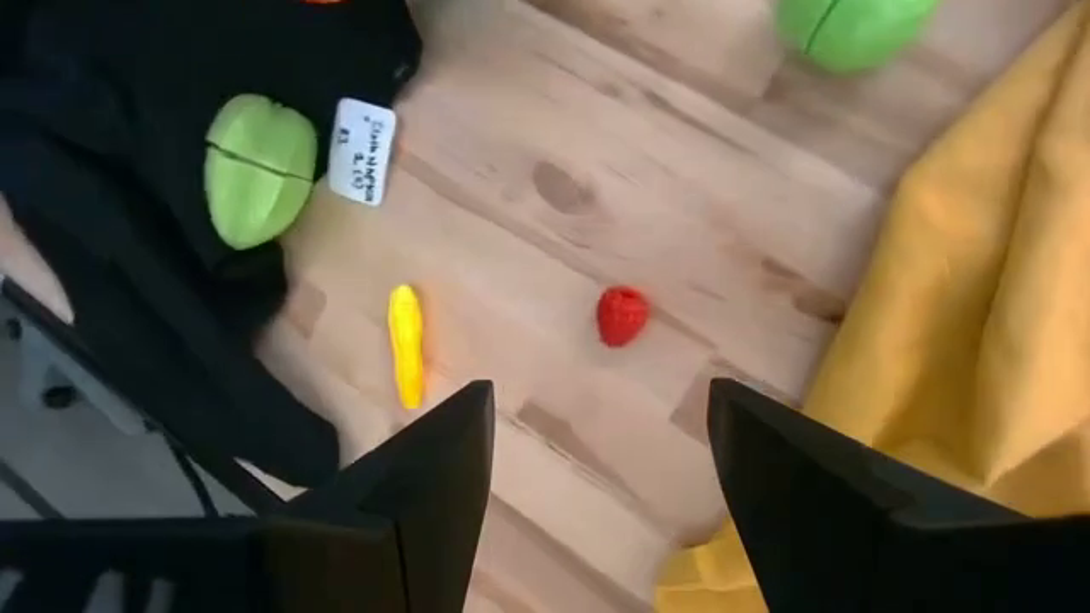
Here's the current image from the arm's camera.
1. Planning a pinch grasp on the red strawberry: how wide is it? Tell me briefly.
2.4 centimeters
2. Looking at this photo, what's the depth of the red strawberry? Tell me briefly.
24.7 centimeters or so.
